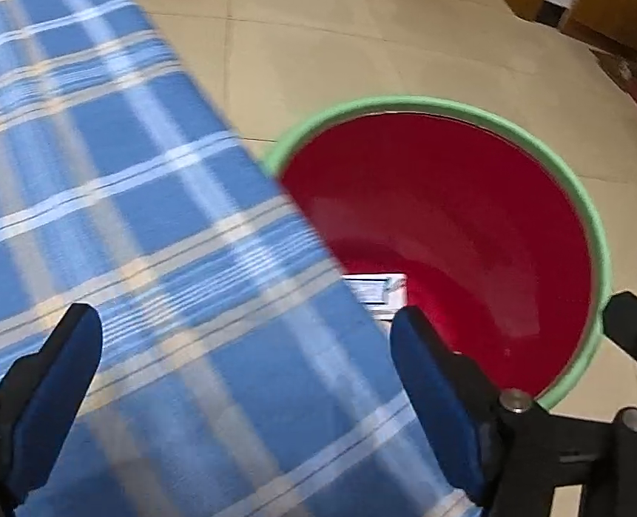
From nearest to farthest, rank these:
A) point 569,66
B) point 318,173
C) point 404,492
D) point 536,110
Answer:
1. point 404,492
2. point 318,173
3. point 536,110
4. point 569,66

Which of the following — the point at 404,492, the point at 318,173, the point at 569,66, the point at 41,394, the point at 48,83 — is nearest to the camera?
the point at 41,394

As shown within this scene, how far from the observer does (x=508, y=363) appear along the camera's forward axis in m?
0.348

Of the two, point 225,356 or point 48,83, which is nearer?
point 225,356

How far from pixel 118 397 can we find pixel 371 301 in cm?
35.5

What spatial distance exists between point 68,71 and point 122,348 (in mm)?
170

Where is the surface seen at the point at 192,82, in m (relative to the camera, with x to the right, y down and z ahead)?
(-0.071, -0.100, 0.238)

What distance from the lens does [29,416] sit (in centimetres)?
6.9

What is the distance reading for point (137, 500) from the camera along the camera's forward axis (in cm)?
13.4

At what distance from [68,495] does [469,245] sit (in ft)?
1.235

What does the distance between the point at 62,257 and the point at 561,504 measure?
36.17 inches

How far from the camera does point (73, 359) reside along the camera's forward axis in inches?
3.68

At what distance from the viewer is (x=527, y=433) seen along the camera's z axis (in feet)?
0.239

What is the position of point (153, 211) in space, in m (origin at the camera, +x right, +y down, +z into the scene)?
(-0.073, -0.020, 0.191)

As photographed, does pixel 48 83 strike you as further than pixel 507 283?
No

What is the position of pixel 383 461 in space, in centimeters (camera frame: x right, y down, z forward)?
(2.7, 7.9, 16.3)

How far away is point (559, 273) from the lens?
30.6 cm

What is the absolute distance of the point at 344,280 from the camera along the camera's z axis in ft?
0.654

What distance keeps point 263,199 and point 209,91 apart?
3.015ft

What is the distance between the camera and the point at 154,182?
19.8 centimetres

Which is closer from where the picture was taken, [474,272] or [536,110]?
[474,272]

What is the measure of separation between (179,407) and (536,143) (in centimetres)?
29.5

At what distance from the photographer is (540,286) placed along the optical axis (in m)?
0.330
